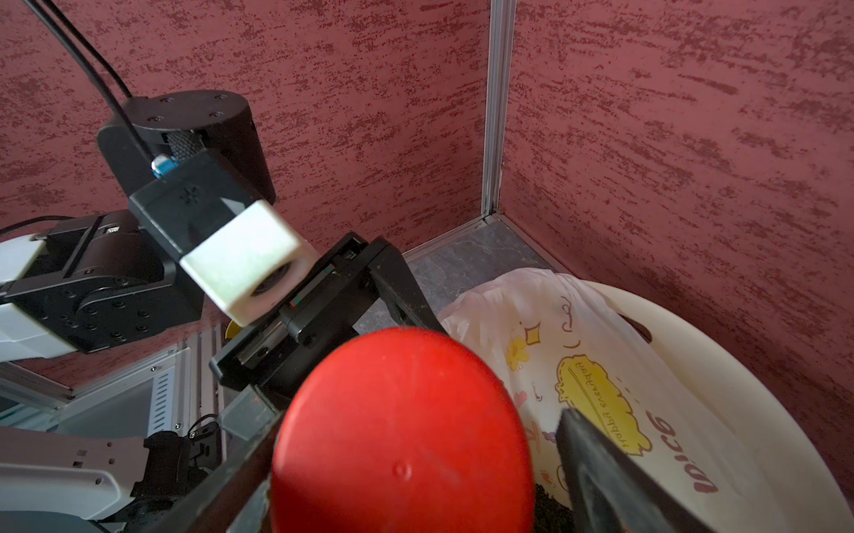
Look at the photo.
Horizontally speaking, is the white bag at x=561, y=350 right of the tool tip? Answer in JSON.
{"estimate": true}
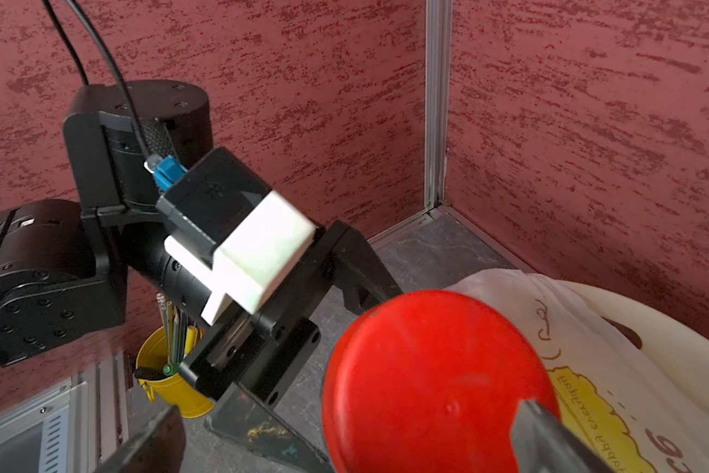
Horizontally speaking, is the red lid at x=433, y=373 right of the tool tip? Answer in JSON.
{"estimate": true}
